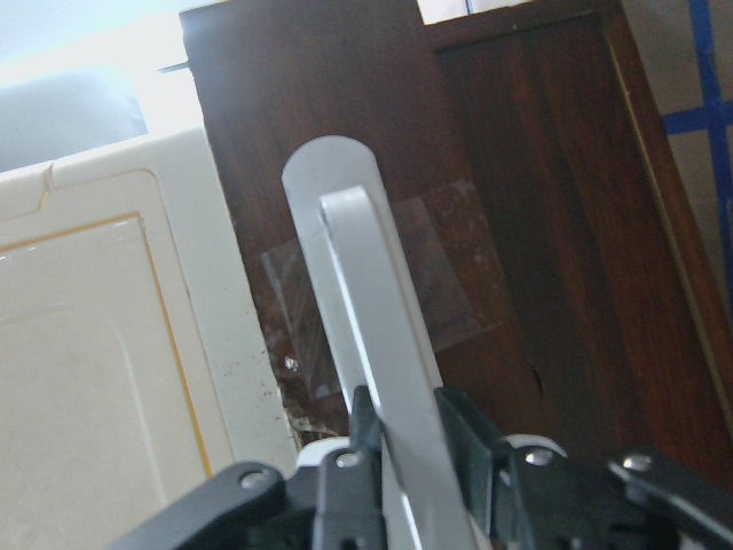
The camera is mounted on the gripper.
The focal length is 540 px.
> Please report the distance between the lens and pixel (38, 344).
23.3 centimetres
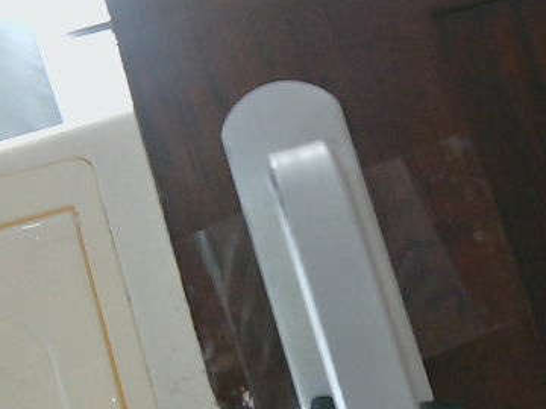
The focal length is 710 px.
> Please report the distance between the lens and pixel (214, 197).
18.2 centimetres
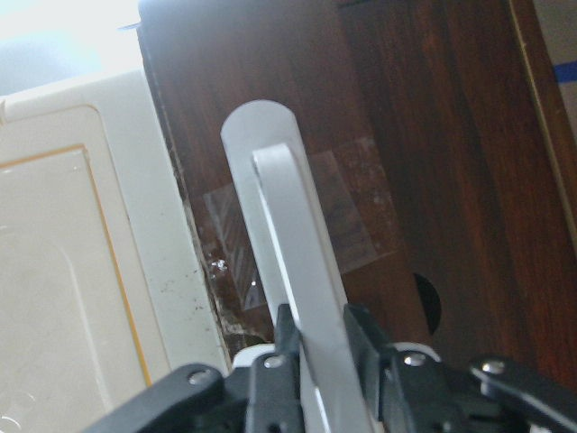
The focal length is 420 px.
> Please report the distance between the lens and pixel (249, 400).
10.1 centimetres
